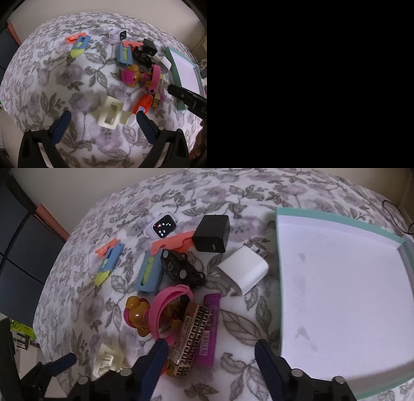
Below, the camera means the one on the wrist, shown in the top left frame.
Q1. Need to know the nearer one: the orange glue tube at (143, 103) or the bed at (38, 82).
A1. the orange glue tube

Q2. Need to know the nearer one: the cream clip at (111, 112) or the point at (145, 66).
A2. the cream clip at (111, 112)

Q3. Need to know the nearer one: the point at (115, 123) or the point at (71, 85).
A3. the point at (115, 123)

Q4. Need to know the nearer one: the point at (78, 43) or the point at (153, 108).
A4. the point at (153, 108)

Q5. So how far away from us is the point at (99, 75) in this picture? No need to be exact.
A5. 17 centimetres

